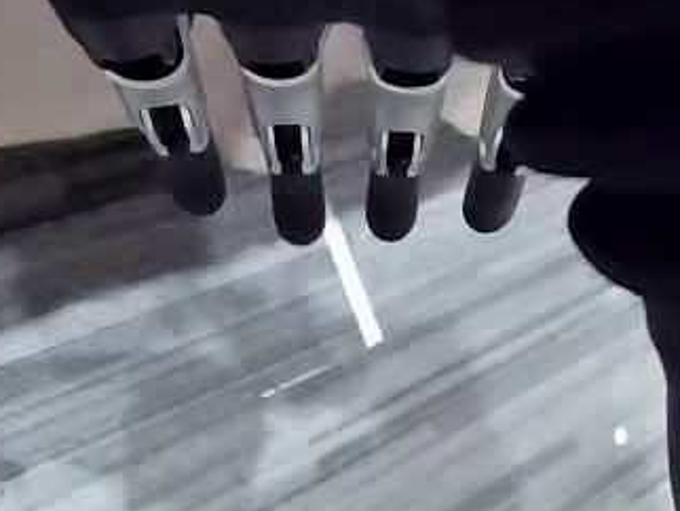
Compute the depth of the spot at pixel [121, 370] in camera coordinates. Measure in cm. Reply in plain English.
It's 55.6 centimetres away.
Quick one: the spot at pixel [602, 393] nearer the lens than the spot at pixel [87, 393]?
no
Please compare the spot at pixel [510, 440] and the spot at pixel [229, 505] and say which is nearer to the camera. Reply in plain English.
The spot at pixel [229, 505], I think.
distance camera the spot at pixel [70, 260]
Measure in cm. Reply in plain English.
Maybe 55.8 centimetres.
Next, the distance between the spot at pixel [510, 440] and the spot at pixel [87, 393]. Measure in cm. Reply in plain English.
Somewhere around 41.4 centimetres.
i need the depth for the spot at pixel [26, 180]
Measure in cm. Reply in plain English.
Estimated at 56.0 centimetres.
